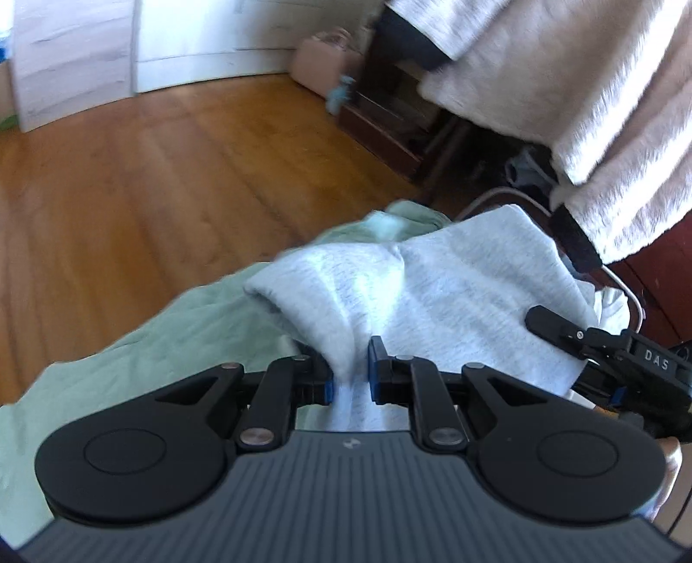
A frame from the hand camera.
**What is the depth value of the pale green quilted bedspread at (x=152, y=338)?**
About 39.7 cm.

**What is the depth value of the brown wooden floor at (x=152, y=173)?**
About 61.9 cm.

**What is the depth value of pixel (x=153, y=246)?**
About 51.6 cm.

**What is the depth value of pixel (x=264, y=344)?**
About 44.4 cm.

**What is the depth value of pixel (x=126, y=200)?**
About 55.1 cm.

**What is the depth value of pixel (x=124, y=372)?**
About 35.3 cm.

**How far does pixel (x=153, y=246) sit from the pale green quilted bedspread at (x=152, y=338)?**
About 20.3 cm.

**What's the distance from my viewpoint to pixel (x=600, y=242)?**
About 37.0 cm.

